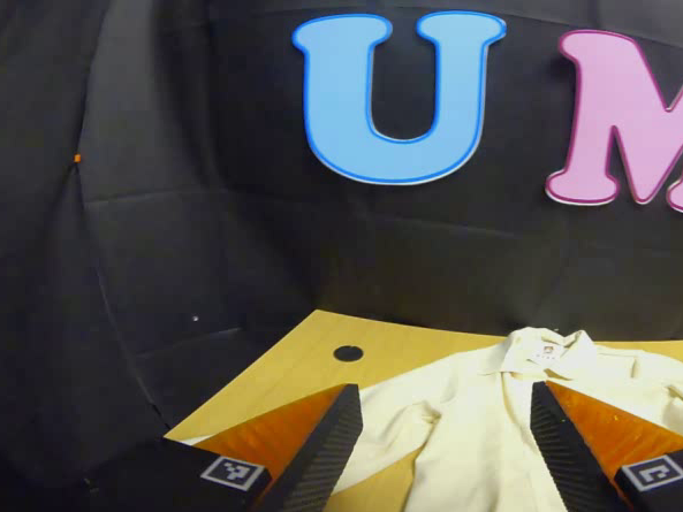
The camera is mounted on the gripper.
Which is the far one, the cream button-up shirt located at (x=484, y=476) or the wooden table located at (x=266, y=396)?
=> The wooden table is more distant.
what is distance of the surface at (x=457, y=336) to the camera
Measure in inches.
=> I'd estimate 26 in.
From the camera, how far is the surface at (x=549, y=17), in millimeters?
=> Estimated at 363 mm.
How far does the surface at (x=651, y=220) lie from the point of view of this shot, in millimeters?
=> Somewhere near 426 mm.
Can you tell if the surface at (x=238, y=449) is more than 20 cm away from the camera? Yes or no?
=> No.
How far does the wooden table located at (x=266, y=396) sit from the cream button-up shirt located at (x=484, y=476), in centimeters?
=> About 34 cm.
